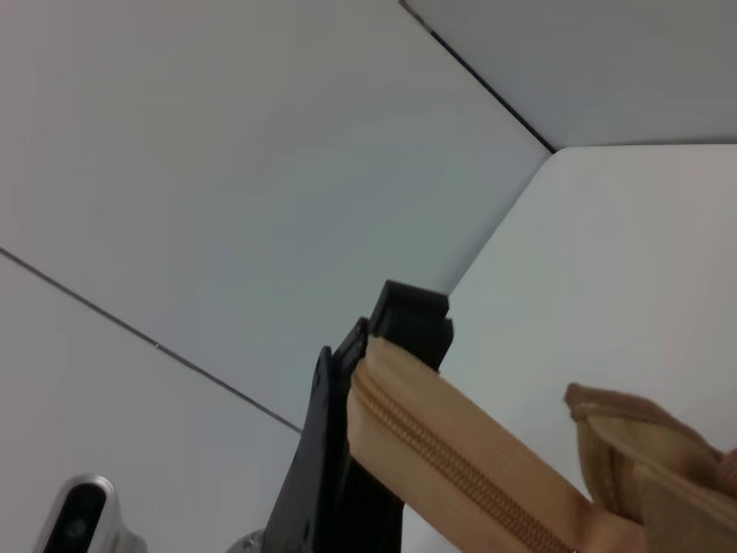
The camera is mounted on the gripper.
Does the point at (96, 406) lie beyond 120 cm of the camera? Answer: no
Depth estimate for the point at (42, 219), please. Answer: 61.9 cm
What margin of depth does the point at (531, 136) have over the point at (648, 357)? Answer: 27.3 cm
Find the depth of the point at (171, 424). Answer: 69.5 cm
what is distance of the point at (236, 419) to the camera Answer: 71.7 cm
